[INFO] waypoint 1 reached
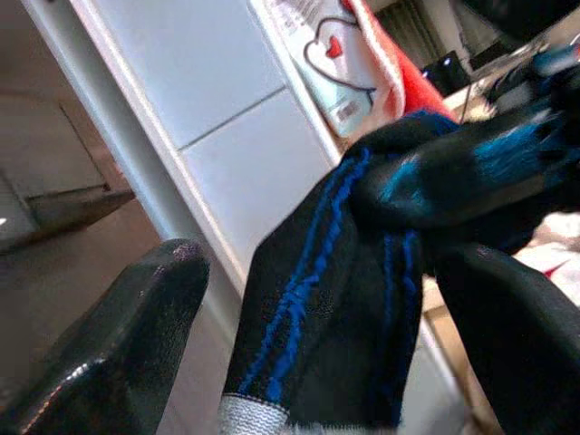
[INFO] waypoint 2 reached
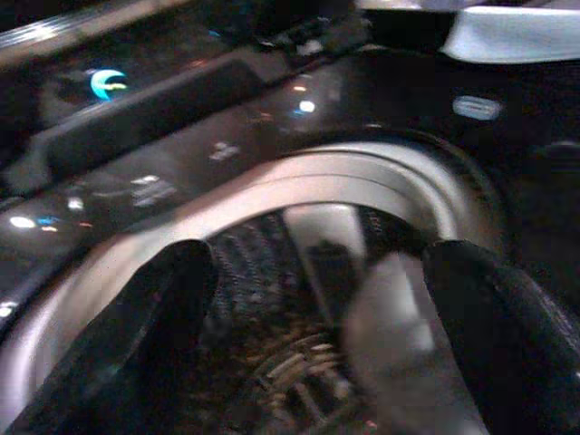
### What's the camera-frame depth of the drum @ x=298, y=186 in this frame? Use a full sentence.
Seen from the camera, the drum @ x=298, y=186 lies at a depth of 457 millimetres.

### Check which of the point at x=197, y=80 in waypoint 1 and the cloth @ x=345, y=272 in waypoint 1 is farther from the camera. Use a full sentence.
Comparing the point at x=197, y=80 in waypoint 1 with the cloth @ x=345, y=272 in waypoint 1, the object at greater depth is the point at x=197, y=80 in waypoint 1.

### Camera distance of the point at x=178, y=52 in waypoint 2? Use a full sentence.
The z-distance from the camera to the point at x=178, y=52 in waypoint 2 is 330 millimetres.

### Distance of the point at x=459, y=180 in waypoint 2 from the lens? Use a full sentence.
Judging by eye, the point at x=459, y=180 in waypoint 2 is 370 millimetres from the camera.

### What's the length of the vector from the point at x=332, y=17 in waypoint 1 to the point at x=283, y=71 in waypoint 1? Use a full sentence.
The distance separating the point at x=332, y=17 in waypoint 1 and the point at x=283, y=71 in waypoint 1 is roughly 109 millimetres.

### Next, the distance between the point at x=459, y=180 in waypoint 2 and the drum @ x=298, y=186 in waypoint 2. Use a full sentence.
A straight line from the point at x=459, y=180 in waypoint 2 to the drum @ x=298, y=186 in waypoint 2 would be 182 millimetres long.

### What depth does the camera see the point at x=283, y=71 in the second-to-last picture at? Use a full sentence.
The point at x=283, y=71 in the second-to-last picture appears at a camera distance of 359 millimetres.

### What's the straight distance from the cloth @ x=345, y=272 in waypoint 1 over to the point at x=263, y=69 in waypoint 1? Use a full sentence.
As the crow flies, the cloth @ x=345, y=272 in waypoint 1 to the point at x=263, y=69 in waypoint 1 is 312 millimetres.

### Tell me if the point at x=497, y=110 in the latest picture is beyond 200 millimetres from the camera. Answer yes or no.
yes

